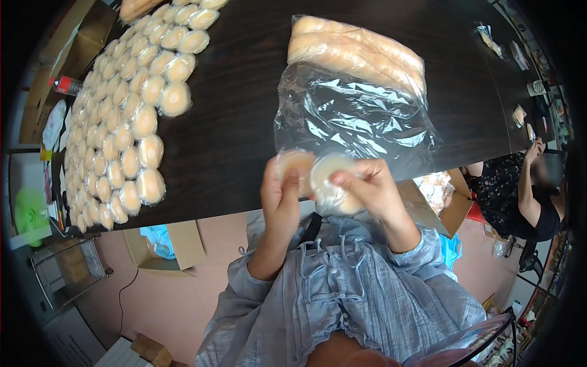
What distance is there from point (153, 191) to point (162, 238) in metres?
1.047

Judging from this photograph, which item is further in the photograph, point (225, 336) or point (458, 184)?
point (458, 184)

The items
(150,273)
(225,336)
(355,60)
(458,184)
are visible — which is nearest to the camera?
(225,336)

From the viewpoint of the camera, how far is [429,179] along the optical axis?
0.739m

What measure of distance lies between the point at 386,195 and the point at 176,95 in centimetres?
39.1

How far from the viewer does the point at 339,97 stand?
0.300m

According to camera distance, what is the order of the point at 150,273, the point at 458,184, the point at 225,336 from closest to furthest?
the point at 225,336
the point at 458,184
the point at 150,273

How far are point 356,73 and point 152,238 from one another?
1.493m

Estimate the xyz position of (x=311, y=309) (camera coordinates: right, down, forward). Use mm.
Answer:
(26, 168, 218)

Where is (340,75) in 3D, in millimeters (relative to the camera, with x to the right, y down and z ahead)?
(89, -205, 296)

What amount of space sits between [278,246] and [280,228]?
0.112 feet

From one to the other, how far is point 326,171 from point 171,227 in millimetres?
1025

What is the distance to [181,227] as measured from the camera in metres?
0.932

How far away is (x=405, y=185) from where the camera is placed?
0.735m

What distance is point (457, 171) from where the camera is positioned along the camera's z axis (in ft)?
2.298

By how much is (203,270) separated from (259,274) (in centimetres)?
103.5

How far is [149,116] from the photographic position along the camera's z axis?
278 mm

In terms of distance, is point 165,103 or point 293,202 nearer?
point 293,202

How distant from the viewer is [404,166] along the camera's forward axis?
0.300 metres

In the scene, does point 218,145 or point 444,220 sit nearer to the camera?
point 218,145

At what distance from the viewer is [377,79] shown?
0.287 m

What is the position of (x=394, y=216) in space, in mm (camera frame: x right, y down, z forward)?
(132, 38, 216)

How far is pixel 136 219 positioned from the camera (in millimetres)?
322
